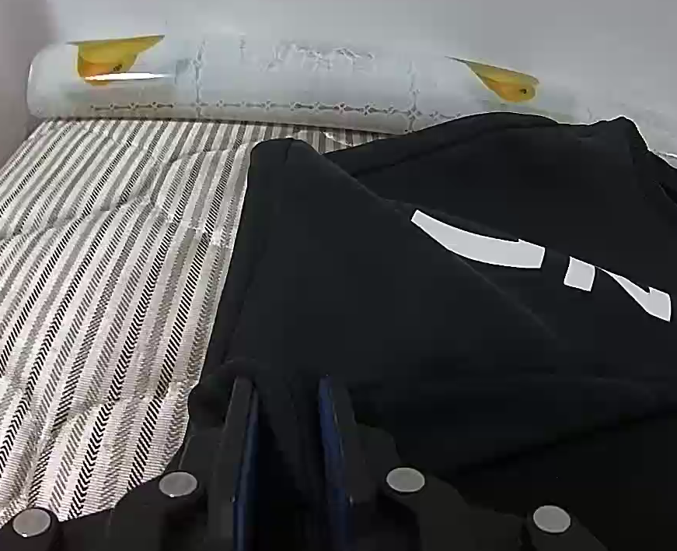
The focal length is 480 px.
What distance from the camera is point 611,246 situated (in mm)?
204

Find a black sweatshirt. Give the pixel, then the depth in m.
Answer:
[490,321], 0.154 m

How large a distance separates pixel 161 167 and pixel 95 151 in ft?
0.159

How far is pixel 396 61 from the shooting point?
0.904 ft

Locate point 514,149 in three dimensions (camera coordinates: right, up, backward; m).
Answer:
(0.091, 0.064, -0.230)

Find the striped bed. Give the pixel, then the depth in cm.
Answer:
[47,321], 16.0 cm

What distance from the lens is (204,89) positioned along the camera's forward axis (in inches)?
10.16

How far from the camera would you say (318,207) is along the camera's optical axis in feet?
0.586

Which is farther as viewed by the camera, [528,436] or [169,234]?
[169,234]

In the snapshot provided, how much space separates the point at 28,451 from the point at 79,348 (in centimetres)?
4.4

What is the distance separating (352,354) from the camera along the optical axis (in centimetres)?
14.3

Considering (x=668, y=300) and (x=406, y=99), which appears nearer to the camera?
(x=668, y=300)

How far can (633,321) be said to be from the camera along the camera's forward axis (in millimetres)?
170

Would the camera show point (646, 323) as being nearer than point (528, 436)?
No

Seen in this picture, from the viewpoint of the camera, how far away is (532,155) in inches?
9.05

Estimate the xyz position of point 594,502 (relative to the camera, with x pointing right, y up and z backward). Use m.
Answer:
(0.082, -0.070, -0.123)

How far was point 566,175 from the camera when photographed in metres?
0.229

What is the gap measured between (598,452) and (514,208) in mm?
119

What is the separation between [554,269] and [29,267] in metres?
0.223
